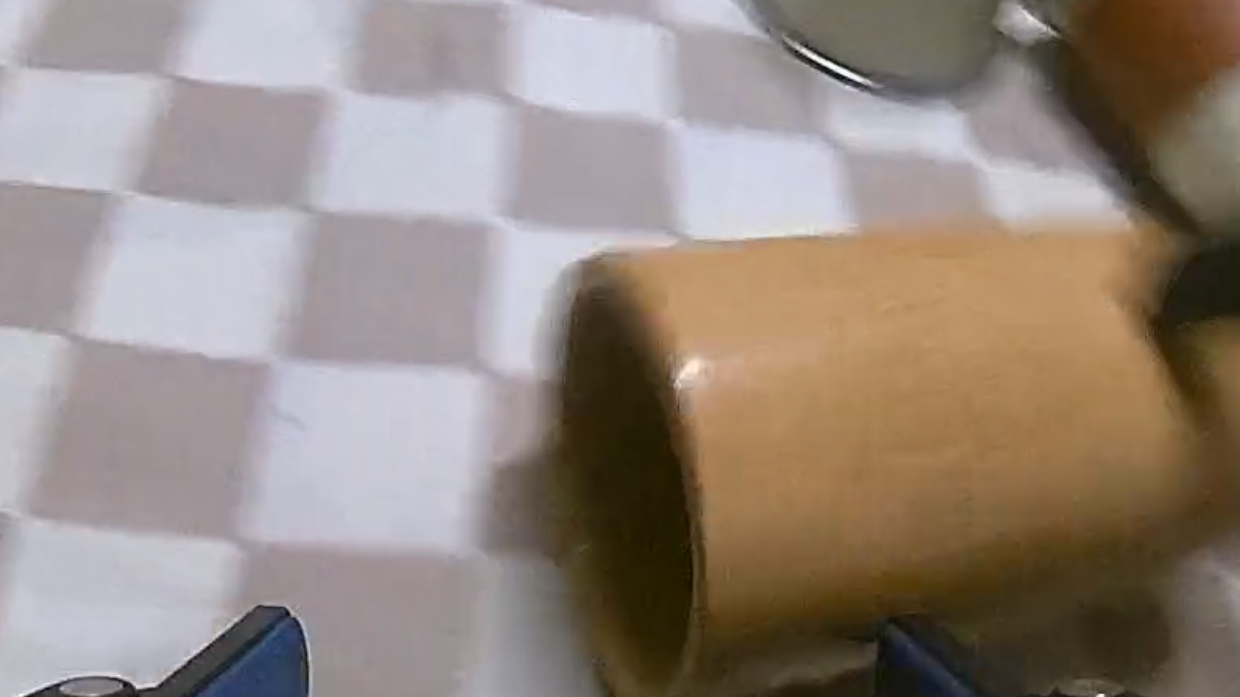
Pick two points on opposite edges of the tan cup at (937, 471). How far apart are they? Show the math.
Actual size ≈ 5.3 cm
Opposite edges: (876, 237), (975, 614)
Size in pixels = √((975 − 876)² + (614 − 237)²) = 390 px
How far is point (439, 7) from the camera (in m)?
0.29
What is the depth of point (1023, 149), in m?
0.30
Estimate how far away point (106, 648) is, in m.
0.18
